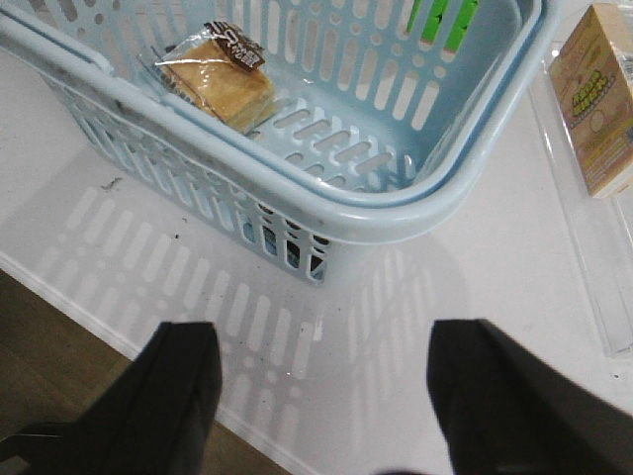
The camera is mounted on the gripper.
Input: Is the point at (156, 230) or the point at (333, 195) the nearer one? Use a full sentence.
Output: Of the point at (156, 230) and the point at (333, 195), the camera is closer to the point at (333, 195).
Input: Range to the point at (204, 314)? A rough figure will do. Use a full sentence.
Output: The camera is separated from the point at (204, 314) by 0.37 m.
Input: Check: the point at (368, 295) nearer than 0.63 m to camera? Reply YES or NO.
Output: YES
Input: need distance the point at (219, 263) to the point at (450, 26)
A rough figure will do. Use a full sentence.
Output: The segment joining the point at (219, 263) and the point at (450, 26) has a length of 0.24 m.
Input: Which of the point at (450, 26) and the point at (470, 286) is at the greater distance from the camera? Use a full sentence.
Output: Of the point at (450, 26) and the point at (470, 286), the more distant from the viewpoint is the point at (470, 286).
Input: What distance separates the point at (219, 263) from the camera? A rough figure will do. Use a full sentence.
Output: The distance from the camera to the point at (219, 263) is 0.39 m.
